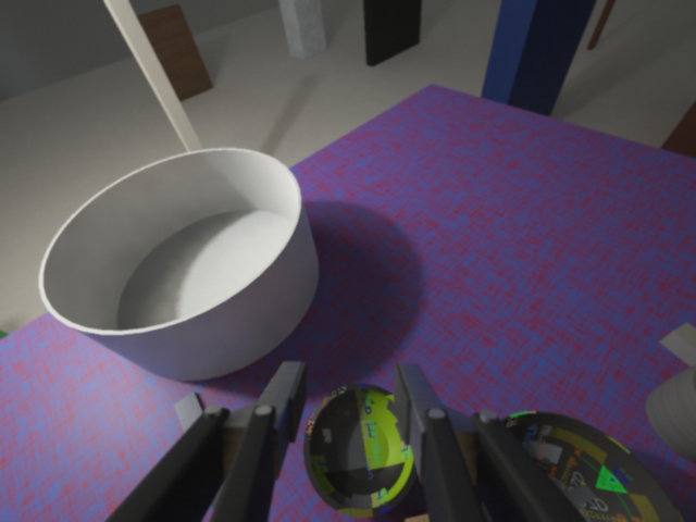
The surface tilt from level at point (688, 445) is 86°.
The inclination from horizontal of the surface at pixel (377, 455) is 0°.
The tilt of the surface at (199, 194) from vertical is 1°.
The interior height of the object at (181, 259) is 10 centimetres.
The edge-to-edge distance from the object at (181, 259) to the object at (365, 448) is 9 centimetres.
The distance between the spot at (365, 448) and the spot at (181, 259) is 33 centimetres.
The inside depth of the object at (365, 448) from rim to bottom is 3 centimetres.
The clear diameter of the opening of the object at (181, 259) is 25 centimetres.
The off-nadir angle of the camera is 39°.
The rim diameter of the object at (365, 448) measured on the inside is 8 centimetres.
